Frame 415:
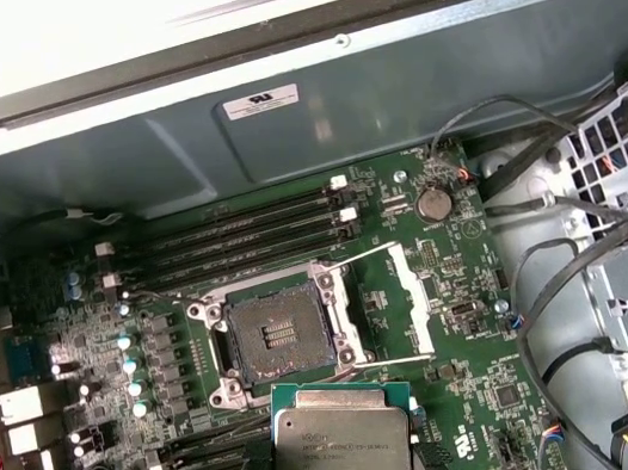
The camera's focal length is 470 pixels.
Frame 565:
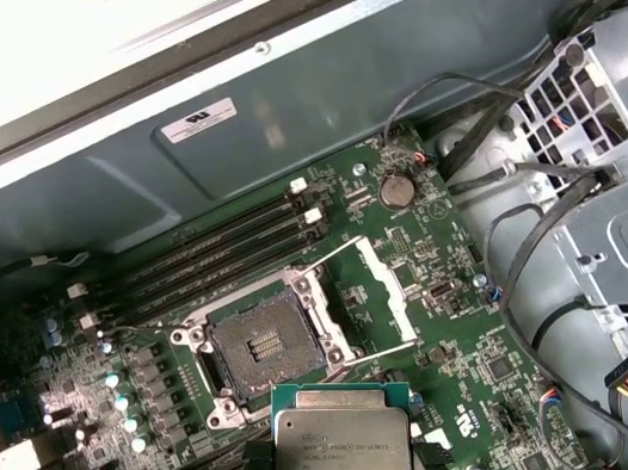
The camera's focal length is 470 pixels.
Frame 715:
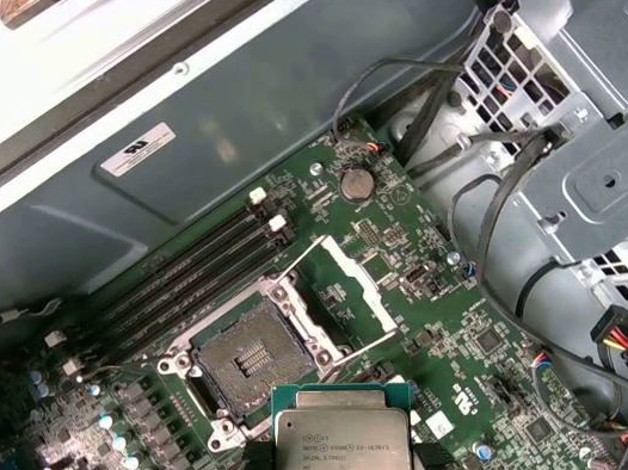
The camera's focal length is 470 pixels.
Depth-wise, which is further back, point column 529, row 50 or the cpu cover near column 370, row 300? the cpu cover near column 370, row 300
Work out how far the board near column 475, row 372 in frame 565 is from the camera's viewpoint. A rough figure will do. ~279 mm
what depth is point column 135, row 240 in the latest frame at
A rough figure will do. ~271 mm
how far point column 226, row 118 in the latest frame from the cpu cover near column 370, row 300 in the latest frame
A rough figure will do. ~138 mm
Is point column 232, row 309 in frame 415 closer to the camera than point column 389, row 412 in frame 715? no
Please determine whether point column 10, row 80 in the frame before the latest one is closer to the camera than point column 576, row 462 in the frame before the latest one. no
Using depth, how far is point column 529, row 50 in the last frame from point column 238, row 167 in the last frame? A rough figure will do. ~161 mm
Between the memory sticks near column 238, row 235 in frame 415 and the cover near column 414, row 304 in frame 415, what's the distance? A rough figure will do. ~117 mm
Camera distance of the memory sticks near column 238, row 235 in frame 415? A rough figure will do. ~296 mm
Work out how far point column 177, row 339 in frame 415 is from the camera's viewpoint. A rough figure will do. ~287 mm
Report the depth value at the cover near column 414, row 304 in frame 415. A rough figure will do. ~288 mm
